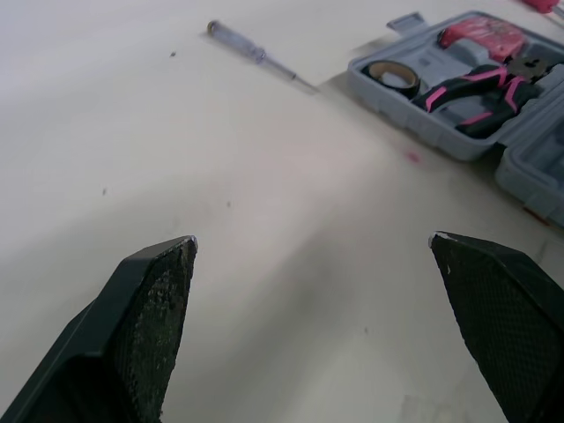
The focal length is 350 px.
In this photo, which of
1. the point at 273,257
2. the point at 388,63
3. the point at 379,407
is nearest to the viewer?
the point at 379,407

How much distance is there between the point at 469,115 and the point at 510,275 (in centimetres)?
19.9

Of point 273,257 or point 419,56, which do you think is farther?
point 419,56

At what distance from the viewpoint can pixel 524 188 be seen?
0.609 feet

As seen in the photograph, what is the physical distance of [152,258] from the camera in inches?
2.90

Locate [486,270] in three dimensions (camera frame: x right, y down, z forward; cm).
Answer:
(4.5, 1.3, 7.7)

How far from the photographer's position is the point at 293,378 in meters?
0.127

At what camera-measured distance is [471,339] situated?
0.270 ft

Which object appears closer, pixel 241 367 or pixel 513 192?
pixel 241 367

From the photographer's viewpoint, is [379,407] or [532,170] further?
[532,170]

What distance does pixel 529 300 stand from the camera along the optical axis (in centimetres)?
6.3

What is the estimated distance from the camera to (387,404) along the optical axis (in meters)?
0.124

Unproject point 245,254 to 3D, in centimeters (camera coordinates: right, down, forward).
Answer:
(-1.8, 1.9, 15.7)

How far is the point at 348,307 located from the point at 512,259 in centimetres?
8.2

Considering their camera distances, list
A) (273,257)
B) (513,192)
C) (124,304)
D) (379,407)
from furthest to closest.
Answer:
(513,192), (273,257), (379,407), (124,304)

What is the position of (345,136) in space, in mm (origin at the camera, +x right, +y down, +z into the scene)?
(38, -47, 212)

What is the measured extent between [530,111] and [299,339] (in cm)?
21.4

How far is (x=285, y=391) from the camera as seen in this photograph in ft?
0.404

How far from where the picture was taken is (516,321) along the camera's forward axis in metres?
0.067

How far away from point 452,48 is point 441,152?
137 millimetres

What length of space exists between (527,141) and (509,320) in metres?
0.180

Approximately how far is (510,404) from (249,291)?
0.098 metres

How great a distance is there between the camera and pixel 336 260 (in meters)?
0.160
